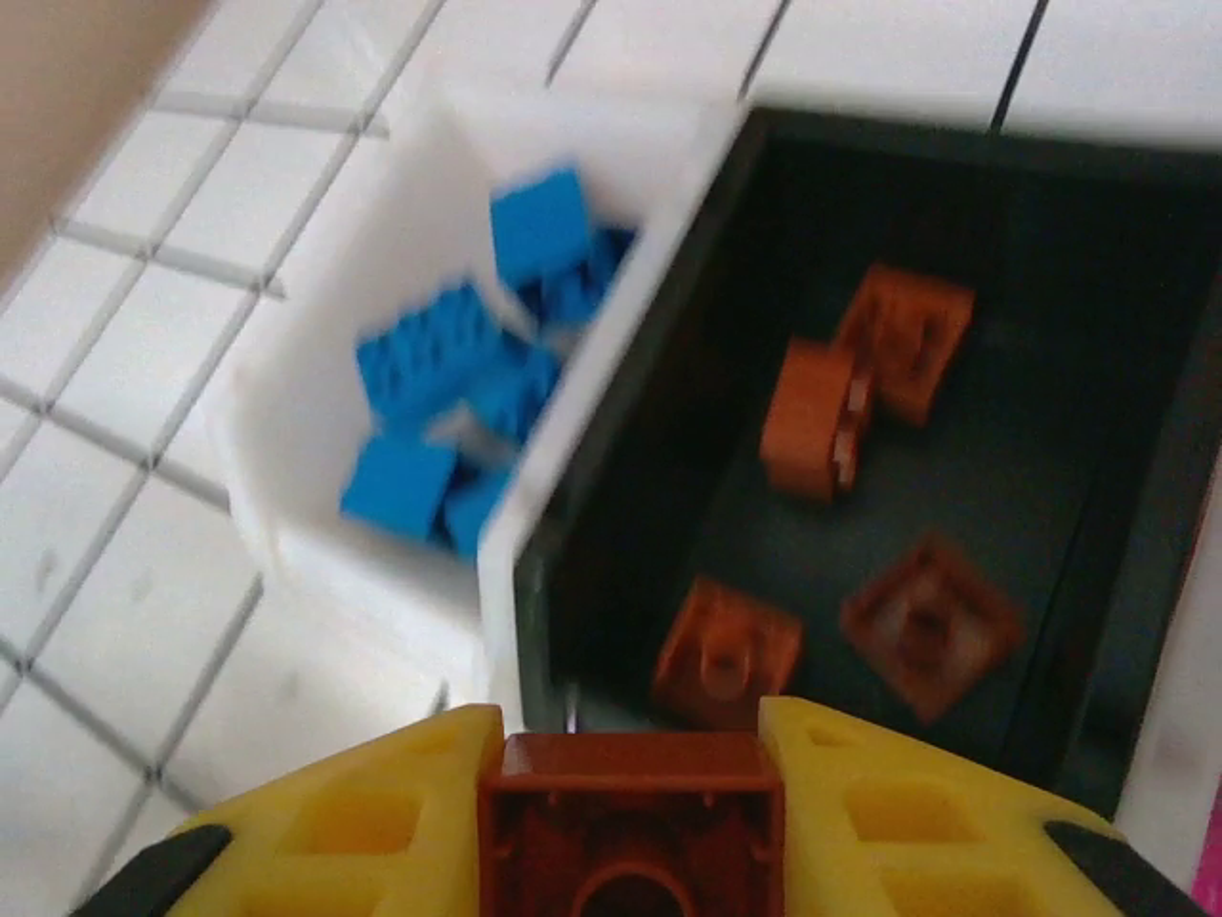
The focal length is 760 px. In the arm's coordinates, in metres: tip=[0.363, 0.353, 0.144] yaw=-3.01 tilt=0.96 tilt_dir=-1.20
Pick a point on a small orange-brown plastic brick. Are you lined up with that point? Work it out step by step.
Small orange-brown plastic brick: at (631, 812)
Spot straight below the gripper: (627, 745)
Error right in the picture ≈ 0.005 m
Error up in the picture ≈ -0.008 m
Picture right, in the arm's axes = (cos(yaw), sin(yaw)) = (cos(-3.01), sin(-3.01)) = (-0.991, -0.131)
Picture up, in the arm's axes = (-sin(yaw), cos(yaw)) = (0.131, -0.991)
Move = error right × picture right + error up × picture up = 0.005 × (-0.991, -0.131) + (-0.008) × (0.131, -0.991) = (-0.006, 0.007) m
Target = tip + move = (0.363, 0.353) + (-0.006, 0.007) = (0.357, 0.360) m
Distance to move = √((-0.006)² + 0.007²) = 0.009 m
Lined up (within 0.02 m)? 0.009 < 0.02, so yes
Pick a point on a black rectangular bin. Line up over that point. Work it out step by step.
Black rectangular bin: at (1070, 249)
Spot straight below the gripper: (627, 745)
Error right in the picture ≈ 0.091 m
Error up in the picture ≈ 0.117 m
Picture right, in the arm's axes = (cos(yaw), sin(yaw)) = (cos(-3.01), sin(-3.01)) = (-0.991, -0.131)
Picture up, in the arm's axes = (-sin(yaw), cos(yaw)) = (0.131, -0.991)
Move = error right × picture right + error up × picture up = 0.091 × (-0.991, -0.131) + 0.117 × (0.131, -0.991) = (-0.075, -0.128) m
Target = tip + move = (0.363, 0.353) + (-0.075, -0.128) = (0.288, 0.225) m
Distance to move = √((-0.075)² + (-0.128)²) = 0.148 m
Already lined up (within 0.02 m)? 0.148 ≥ 0.02, so no
